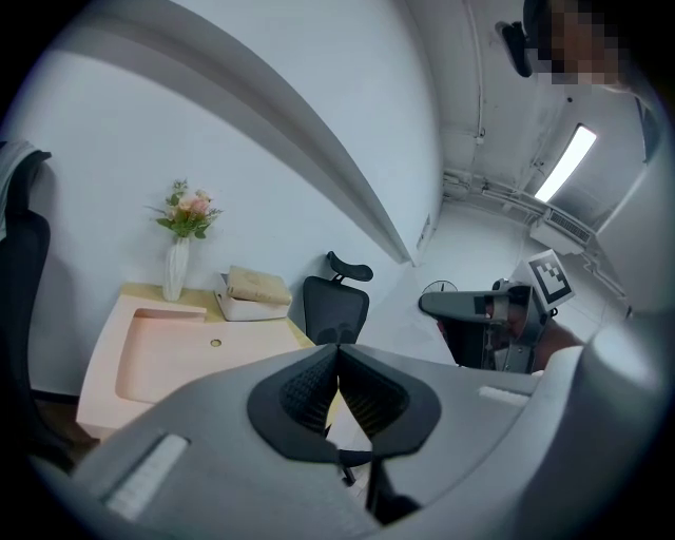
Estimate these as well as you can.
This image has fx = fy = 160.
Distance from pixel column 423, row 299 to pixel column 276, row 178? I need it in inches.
around 26.7 inches
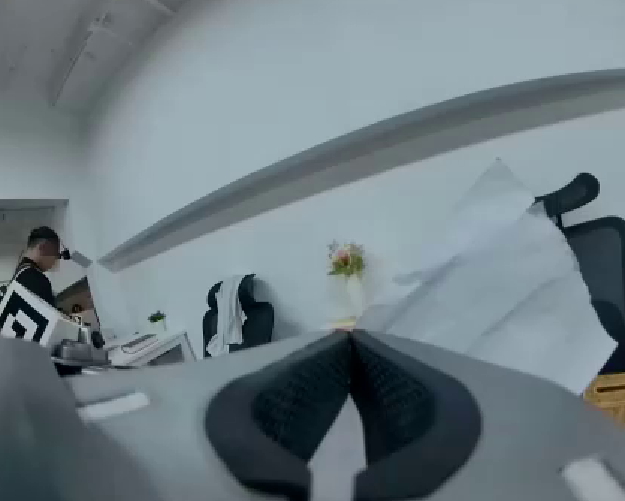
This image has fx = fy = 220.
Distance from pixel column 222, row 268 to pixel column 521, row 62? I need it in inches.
around 71.3 inches
